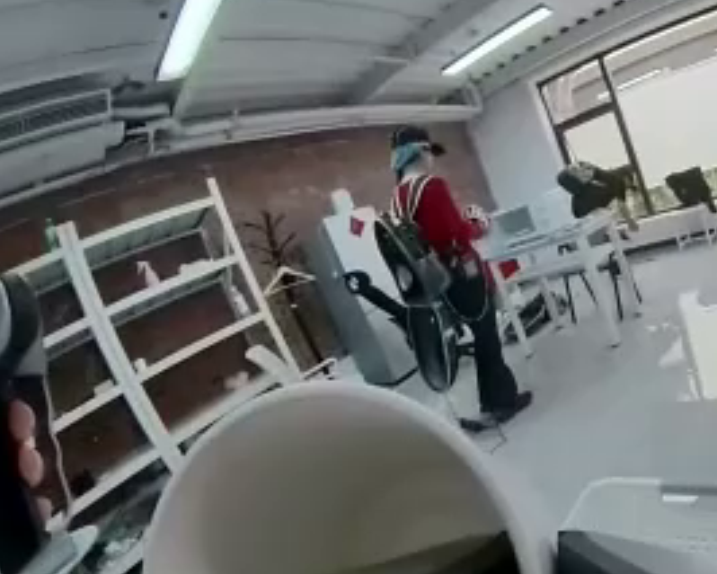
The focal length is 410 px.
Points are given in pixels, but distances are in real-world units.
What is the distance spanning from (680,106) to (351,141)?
371.1 centimetres

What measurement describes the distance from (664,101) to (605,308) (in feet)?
11.07

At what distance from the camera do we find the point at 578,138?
4650 millimetres

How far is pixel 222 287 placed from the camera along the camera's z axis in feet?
11.79

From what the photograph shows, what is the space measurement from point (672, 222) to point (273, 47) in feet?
14.01

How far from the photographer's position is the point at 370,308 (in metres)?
3.56

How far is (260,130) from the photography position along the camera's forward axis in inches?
149.04

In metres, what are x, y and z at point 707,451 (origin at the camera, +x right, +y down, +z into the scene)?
(1.117, 0.558, 0.945)

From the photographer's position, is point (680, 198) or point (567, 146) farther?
point (567, 146)

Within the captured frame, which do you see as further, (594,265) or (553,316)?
(553,316)

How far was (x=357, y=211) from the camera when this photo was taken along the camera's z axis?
145.49 inches

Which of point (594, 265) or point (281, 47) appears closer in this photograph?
point (594, 265)

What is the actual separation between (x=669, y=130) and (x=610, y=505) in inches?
198.61

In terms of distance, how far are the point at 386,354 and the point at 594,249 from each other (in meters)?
1.93

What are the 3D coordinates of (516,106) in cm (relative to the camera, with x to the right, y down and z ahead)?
(188.8, -245.2, 500.5)

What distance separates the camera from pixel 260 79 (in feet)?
11.87

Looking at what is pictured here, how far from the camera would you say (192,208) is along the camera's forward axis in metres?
3.02

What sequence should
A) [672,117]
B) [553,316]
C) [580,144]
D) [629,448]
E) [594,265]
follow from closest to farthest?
[629,448]
[594,265]
[553,316]
[672,117]
[580,144]

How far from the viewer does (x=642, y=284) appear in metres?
2.93

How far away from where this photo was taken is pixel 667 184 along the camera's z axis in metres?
3.60

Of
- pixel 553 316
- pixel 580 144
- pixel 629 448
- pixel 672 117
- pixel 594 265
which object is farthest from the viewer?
pixel 580 144

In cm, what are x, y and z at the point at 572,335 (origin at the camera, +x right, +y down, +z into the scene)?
(148.2, 33.3, 261.3)

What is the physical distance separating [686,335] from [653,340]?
0.20 m
